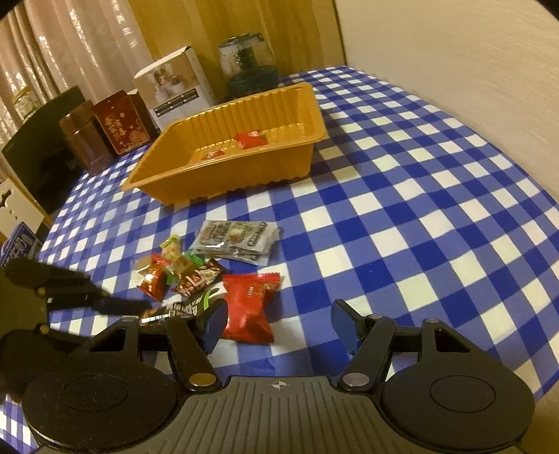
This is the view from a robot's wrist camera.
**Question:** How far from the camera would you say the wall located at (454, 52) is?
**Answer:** About 0.250 m.

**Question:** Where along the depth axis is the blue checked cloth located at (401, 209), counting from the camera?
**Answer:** About 0.243 m.

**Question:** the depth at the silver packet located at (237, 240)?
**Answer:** About 0.243 m.

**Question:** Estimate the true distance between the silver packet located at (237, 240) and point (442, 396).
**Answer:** About 0.216 m.

